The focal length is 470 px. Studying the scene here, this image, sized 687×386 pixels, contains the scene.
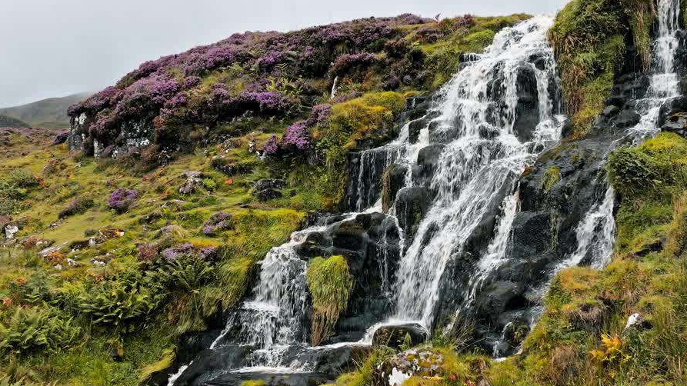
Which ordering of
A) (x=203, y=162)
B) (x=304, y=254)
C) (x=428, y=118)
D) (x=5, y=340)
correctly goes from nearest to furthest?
(x=5, y=340) → (x=304, y=254) → (x=428, y=118) → (x=203, y=162)

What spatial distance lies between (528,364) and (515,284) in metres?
2.73

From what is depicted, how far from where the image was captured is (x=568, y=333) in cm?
784

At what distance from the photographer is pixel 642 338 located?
6.56m

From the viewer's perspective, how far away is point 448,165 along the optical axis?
15.8 m

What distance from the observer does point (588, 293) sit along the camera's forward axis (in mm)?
8746

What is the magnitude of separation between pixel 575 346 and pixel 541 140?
33.2 feet

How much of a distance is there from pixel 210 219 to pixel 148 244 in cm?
239

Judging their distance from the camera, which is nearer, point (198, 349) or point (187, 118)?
point (198, 349)

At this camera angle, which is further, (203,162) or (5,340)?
(203,162)

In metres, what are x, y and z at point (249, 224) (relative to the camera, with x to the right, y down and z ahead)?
(-3.33, 1.09, 16.64)

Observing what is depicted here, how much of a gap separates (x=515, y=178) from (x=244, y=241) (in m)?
8.78

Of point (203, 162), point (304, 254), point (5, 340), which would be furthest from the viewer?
point (203, 162)

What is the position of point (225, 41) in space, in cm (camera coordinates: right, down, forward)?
(-997, -1275, 3919)

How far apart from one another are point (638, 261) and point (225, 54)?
29.9m

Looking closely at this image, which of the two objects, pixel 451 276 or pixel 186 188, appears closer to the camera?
pixel 451 276

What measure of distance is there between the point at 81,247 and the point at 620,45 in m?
20.8

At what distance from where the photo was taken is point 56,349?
12.0 metres

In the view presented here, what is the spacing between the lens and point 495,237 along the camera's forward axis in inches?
493

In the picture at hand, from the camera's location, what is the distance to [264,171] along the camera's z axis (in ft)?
69.3

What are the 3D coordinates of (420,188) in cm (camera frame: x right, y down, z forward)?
(251, -15, 1519)

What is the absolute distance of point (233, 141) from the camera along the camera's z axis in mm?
24127

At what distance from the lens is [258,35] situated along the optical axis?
39253 millimetres
